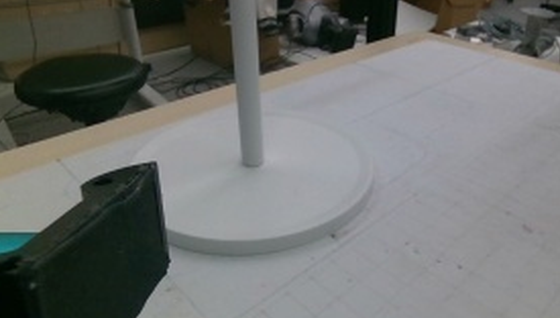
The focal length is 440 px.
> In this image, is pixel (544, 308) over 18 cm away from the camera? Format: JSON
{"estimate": true}
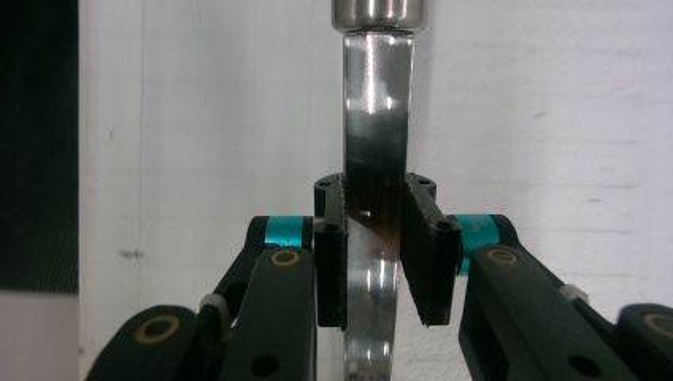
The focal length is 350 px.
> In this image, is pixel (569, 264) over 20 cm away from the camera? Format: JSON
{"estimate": false}
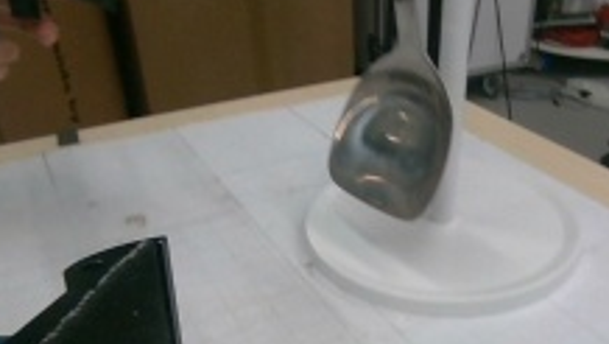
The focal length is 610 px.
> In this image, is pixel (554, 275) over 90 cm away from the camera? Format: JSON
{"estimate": false}
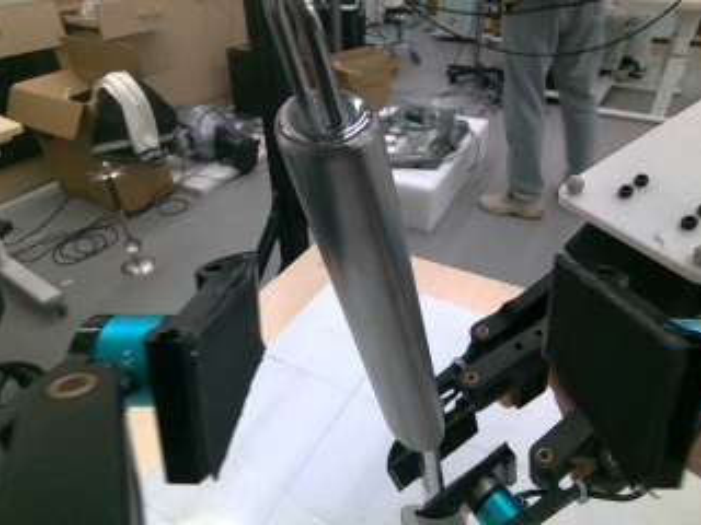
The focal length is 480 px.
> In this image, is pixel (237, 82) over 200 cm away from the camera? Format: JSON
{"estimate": true}
